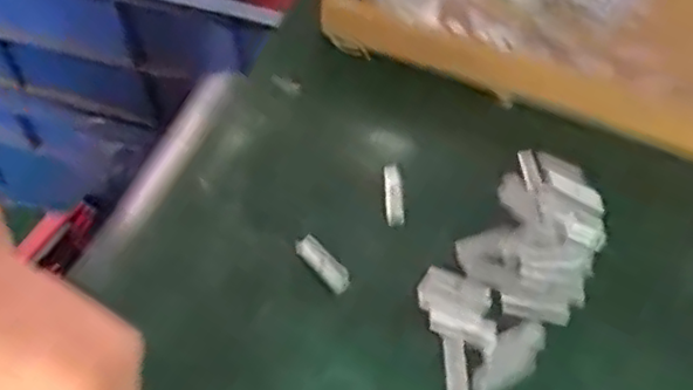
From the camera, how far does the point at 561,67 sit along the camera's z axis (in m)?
0.42

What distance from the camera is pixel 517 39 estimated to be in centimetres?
43.9

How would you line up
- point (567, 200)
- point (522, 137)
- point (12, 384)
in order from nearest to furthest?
point (12, 384)
point (567, 200)
point (522, 137)

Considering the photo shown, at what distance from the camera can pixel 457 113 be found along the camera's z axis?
43.0 centimetres

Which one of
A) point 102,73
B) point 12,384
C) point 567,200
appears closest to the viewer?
point 12,384

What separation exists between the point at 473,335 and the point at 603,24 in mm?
243

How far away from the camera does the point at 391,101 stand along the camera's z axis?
1.437ft

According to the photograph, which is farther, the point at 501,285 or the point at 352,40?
the point at 352,40

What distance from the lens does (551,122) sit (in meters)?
0.42

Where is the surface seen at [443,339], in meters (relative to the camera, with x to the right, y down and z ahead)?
(0.043, 0.064, 0.325)

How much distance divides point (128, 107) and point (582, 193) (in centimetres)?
62.5

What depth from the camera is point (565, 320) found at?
1.090 feet

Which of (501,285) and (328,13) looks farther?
(328,13)

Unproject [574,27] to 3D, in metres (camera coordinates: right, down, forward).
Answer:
(0.144, -0.106, 0.460)

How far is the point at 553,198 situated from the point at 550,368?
0.300ft

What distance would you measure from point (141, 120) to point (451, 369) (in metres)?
0.65

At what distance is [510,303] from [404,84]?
161mm

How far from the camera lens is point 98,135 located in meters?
0.90

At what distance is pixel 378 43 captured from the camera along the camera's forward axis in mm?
436

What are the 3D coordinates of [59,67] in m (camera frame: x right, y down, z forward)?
(-0.315, -0.140, 0.839)

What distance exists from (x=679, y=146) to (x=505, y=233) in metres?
0.12

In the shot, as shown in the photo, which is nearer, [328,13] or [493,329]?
[493,329]

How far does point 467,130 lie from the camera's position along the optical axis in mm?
424
